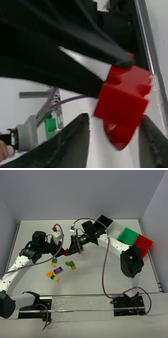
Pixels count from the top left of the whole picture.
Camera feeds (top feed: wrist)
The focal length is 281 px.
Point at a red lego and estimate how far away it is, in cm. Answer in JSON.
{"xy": [123, 97], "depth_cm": 11.4}
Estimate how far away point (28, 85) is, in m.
2.202
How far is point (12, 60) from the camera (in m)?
0.121
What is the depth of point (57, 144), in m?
0.099
